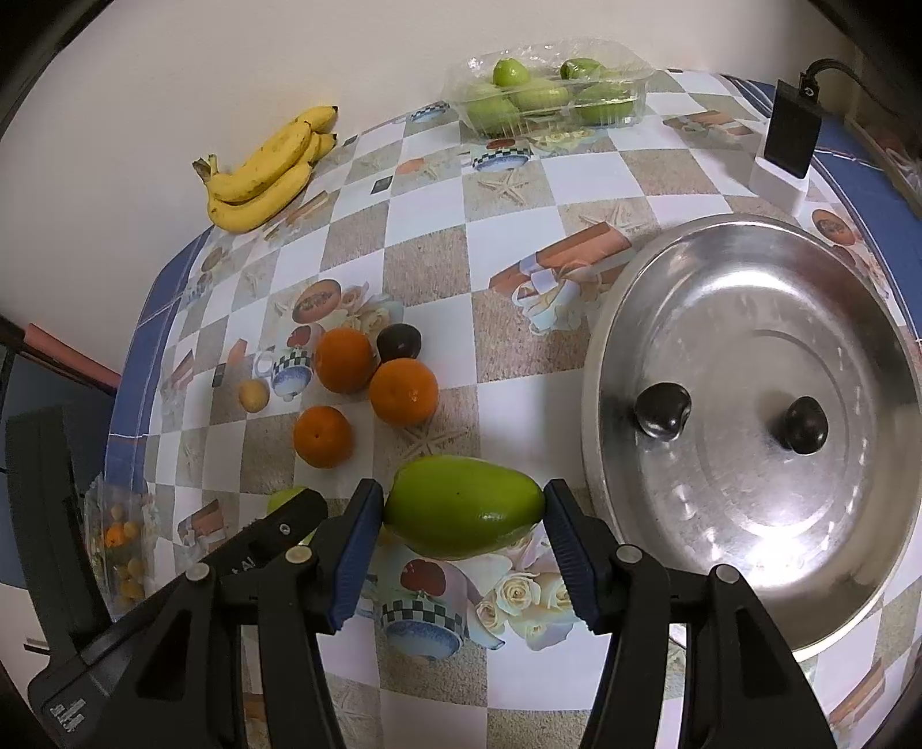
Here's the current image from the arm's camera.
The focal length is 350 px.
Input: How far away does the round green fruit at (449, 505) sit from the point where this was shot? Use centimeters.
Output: About 11 cm
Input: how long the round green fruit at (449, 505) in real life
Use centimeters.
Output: About 5 cm
